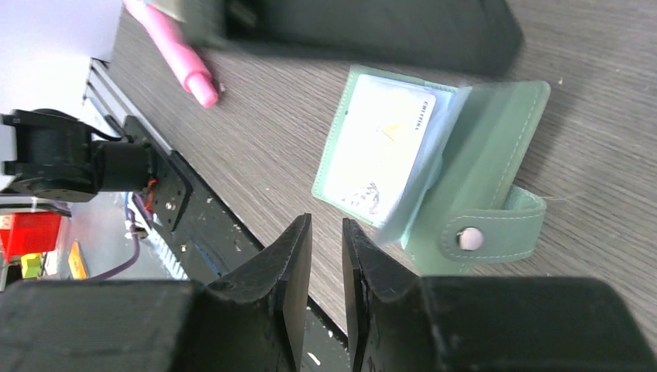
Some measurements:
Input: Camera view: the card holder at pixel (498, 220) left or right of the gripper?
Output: Right.
